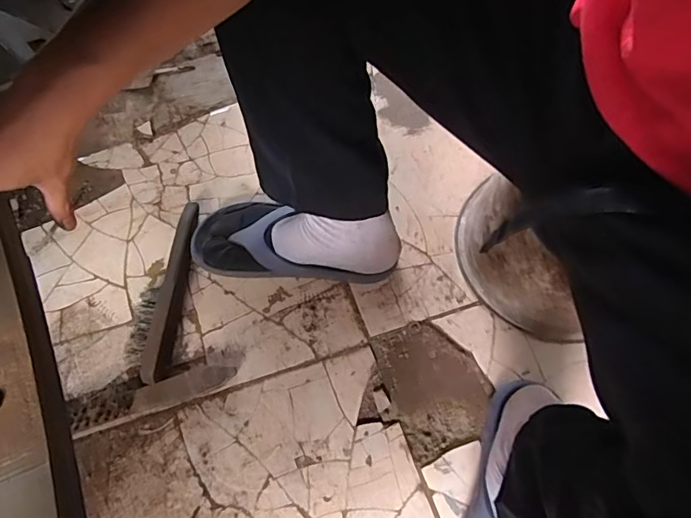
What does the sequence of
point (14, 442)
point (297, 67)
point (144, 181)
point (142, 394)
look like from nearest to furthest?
1. point (14, 442)
2. point (297, 67)
3. point (142, 394)
4. point (144, 181)

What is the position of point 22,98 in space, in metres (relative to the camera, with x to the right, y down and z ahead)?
(-0.219, -0.109, 0.300)

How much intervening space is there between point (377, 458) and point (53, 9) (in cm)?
86.2

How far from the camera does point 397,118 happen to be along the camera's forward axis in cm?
69.8

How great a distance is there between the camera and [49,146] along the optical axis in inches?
12.69

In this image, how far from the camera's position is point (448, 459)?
0.547m

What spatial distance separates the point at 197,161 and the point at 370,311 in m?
0.324

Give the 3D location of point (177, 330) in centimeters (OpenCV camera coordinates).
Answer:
(-21.0, 8.9, 58.0)

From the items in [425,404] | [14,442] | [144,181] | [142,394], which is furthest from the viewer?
[144,181]

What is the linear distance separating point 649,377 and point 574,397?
313 mm

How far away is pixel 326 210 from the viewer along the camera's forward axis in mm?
501

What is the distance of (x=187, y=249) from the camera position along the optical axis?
1.980 ft

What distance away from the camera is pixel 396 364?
1.926 ft

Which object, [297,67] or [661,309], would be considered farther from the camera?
[297,67]

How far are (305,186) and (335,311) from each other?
180mm

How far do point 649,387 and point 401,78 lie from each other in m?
0.341

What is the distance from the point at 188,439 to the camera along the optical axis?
1.743ft

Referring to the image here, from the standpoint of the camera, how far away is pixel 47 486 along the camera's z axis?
0.911 feet

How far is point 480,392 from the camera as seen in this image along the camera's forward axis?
58.6 centimetres

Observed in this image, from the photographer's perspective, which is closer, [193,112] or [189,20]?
[189,20]

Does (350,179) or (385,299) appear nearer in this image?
(350,179)

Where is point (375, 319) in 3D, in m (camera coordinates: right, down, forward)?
(0.034, 0.073, 0.598)

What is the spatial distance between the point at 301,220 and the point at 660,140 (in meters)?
0.323
